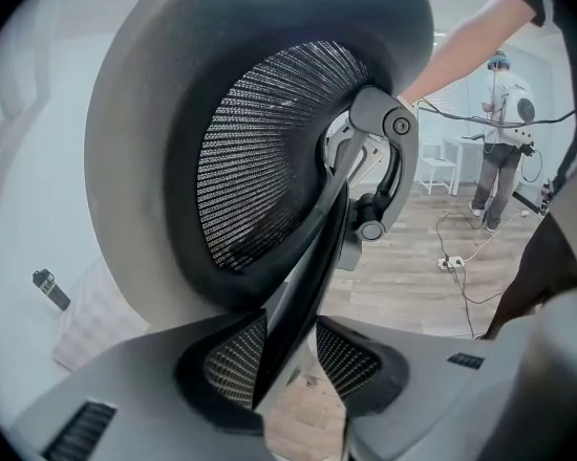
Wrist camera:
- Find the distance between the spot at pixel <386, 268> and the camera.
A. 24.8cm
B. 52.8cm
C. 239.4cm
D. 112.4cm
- D
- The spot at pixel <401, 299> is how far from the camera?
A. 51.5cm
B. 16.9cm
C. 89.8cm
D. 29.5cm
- C
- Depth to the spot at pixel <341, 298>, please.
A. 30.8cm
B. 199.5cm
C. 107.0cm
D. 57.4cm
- C
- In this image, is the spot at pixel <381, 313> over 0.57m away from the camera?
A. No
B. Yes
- B
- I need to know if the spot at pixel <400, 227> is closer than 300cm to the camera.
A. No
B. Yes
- B
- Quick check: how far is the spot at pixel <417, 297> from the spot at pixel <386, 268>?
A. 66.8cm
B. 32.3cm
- B
